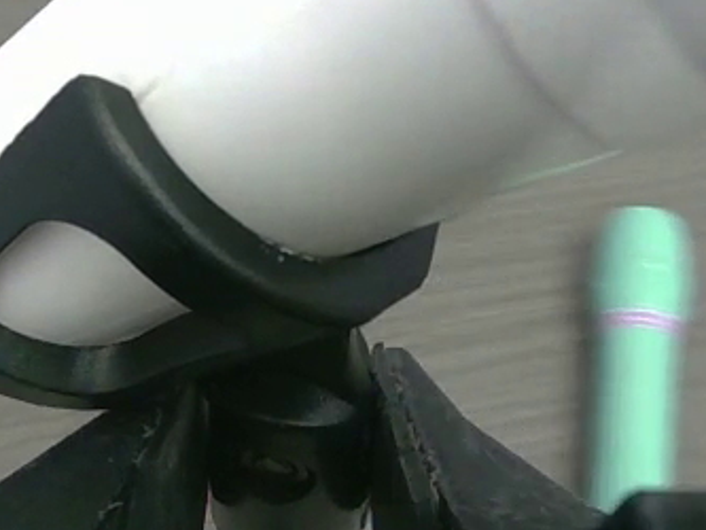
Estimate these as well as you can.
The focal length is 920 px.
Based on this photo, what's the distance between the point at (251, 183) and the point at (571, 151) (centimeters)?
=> 2.3 centimeters
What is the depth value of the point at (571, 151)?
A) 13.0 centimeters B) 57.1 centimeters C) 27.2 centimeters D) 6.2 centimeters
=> D
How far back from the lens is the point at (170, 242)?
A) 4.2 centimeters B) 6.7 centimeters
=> B
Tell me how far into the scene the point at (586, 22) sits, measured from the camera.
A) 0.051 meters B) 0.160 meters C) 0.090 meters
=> A
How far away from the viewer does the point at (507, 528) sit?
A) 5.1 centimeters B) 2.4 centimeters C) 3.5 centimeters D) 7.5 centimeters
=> D
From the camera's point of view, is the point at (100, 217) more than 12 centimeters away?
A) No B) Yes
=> A
